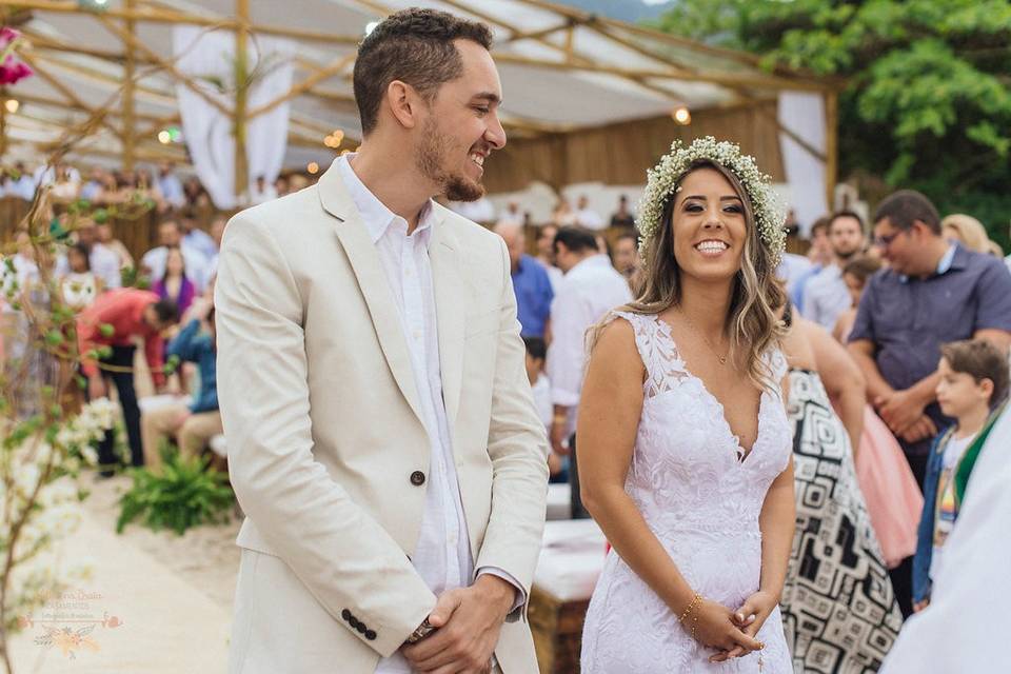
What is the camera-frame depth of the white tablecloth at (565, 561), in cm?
417.2
